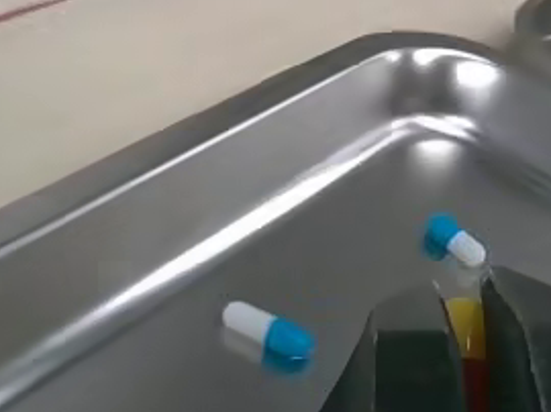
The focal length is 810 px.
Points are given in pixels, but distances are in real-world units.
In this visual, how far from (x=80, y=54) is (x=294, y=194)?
0.293 feet

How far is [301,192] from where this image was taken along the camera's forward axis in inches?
9.34

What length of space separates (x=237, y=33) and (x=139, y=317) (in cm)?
13.2

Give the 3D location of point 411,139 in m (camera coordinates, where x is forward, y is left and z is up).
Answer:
(0.265, -0.045, 0.022)

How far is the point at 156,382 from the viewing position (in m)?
0.183

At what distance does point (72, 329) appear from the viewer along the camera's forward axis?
0.190 meters

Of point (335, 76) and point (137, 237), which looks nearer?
point (137, 237)

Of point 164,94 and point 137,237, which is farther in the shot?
point 164,94

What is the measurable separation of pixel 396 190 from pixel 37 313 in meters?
0.111

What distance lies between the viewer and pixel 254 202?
8.98 inches

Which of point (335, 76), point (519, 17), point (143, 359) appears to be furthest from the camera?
point (519, 17)

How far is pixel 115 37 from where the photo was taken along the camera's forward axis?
0.282 meters

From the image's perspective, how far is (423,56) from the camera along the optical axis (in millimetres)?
270

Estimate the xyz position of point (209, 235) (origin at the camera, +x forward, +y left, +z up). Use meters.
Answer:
(0.217, 0.017, -0.008)

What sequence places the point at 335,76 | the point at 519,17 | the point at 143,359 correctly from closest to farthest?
the point at 143,359
the point at 335,76
the point at 519,17

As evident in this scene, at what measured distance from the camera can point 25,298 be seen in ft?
0.603

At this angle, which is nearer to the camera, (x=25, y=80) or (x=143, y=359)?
(x=143, y=359)

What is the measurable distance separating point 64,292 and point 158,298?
0.89 inches

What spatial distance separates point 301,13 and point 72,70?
3.63 inches

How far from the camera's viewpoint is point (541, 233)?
239 millimetres

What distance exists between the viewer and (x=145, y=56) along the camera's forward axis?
0.905 ft

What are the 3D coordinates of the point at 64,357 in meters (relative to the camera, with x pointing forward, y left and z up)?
(0.185, 0.046, -0.034)
